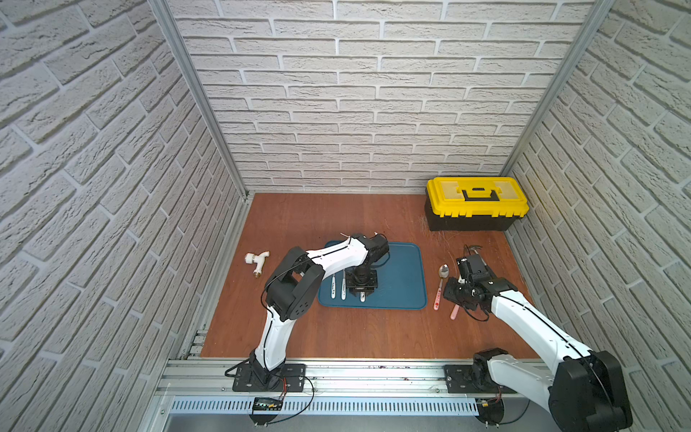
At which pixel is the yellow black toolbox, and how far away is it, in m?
(454, 203), 0.972 m
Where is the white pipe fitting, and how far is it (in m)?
(250, 257), 0.973 m
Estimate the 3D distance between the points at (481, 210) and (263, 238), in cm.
86.7
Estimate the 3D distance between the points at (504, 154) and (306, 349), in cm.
107.4
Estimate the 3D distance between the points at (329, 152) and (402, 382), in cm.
86.7
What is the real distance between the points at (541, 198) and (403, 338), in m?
0.699
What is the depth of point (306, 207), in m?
1.180
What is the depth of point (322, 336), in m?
0.835
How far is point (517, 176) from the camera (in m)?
1.092
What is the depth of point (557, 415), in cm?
43.8
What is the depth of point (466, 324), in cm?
85.9
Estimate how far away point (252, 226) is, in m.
1.116
